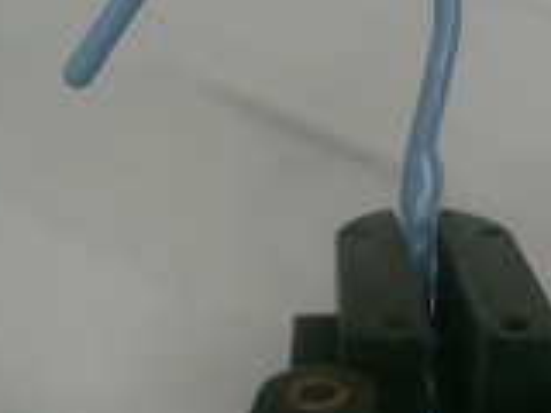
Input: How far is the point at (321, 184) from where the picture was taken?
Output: approximately 0.164 m
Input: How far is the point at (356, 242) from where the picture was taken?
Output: approximately 0.106 m
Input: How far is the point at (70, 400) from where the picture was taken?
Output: approximately 0.154 m
